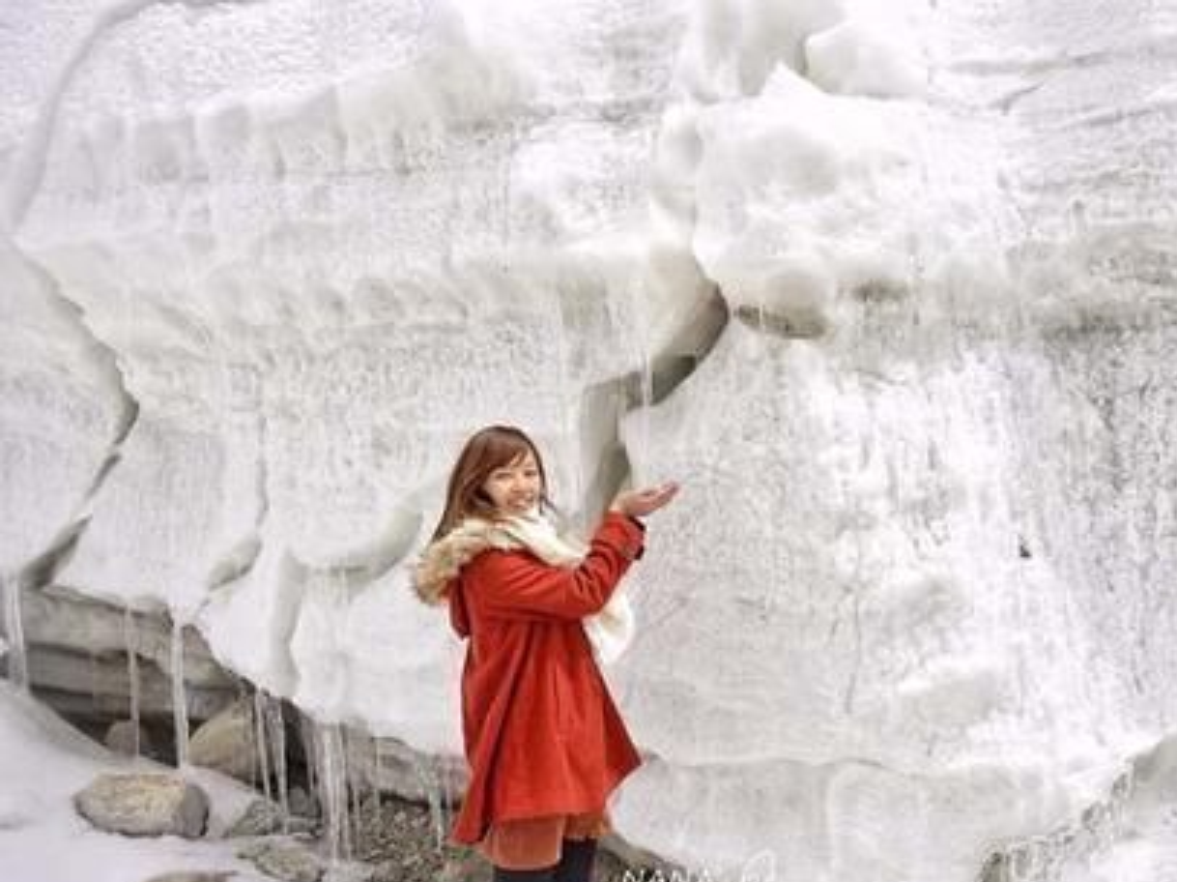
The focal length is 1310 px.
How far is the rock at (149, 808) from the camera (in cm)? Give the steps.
Opposite edges: (73, 801), (209, 805)
Actual size: about 32.1 cm
Apparent size = sqrt((209 - 73)^2 + (805 - 801)^2) = 136 px
Distance from the camera = focal length * actual size / apparent size = 1310 * 32.1 / 136 = 309.2 cm
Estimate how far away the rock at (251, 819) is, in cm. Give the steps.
Opposite edges: (225, 830), (284, 826)
Actual size: about 14.2 cm
Apparent size = sqrt((284 - 225)^2 + (830 - 826)^2) = 59 px
Distance from the camera = focal length * actual size / apparent size = 1310 * 14.2 / 59 = 315.3 cm
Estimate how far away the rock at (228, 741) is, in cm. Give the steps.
Opposite edges: (245, 699), (245, 783)
Actual size: about 21.6 cm
Apparent size = 783 - 699 = 84 px
Distance from the camera = focal length * actual size / apparent size = 1310 * 21.6 / 84 = 336.9 cm
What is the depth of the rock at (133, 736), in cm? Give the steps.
Opposite edges: (102, 741), (152, 741)
Actual size: about 13.7 cm
Apparent size = 152 - 102 = 50 px
Distance from the camera = focal length * actual size / apparent size = 1310 * 13.7 / 50 = 358.9 cm
